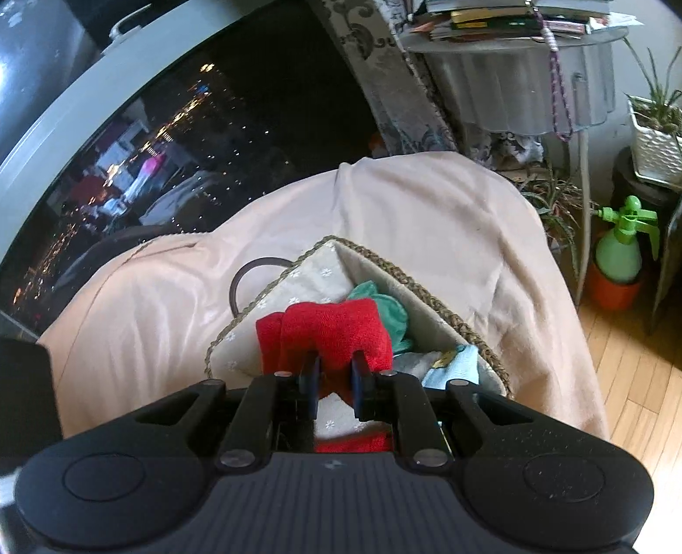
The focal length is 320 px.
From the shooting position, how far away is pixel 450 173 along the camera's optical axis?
1.501 ft

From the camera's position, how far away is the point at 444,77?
1.356 ft

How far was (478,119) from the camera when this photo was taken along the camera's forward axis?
0.429 m

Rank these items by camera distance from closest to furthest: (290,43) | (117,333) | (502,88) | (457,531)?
(457,531) → (502,88) → (117,333) → (290,43)

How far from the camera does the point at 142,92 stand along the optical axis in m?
0.503

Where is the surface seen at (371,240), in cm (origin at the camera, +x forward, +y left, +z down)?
(44.5, -4.2, -5.1)

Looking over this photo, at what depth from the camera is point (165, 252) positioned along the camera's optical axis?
20.54 inches

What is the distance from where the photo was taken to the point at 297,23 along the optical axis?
0.731m

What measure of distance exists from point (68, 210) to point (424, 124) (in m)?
0.741

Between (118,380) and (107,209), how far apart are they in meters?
0.422

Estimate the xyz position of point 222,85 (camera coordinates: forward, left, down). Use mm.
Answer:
(694, 302, -500)

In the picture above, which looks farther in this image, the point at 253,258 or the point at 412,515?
the point at 253,258

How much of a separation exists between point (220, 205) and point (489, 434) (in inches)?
37.03

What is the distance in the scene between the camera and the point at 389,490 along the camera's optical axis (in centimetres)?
4.6

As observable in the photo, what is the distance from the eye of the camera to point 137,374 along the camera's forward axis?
0.437 meters

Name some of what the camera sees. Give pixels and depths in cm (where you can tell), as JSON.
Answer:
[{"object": "green sock", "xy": [387, 303], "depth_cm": 25.0}, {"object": "green spray bottle", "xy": [620, 246]}, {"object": "basket", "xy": [413, 286], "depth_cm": 24.3}, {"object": "red sock", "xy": [335, 329]}]

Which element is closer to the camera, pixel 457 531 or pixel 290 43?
pixel 457 531

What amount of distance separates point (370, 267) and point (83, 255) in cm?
70.6
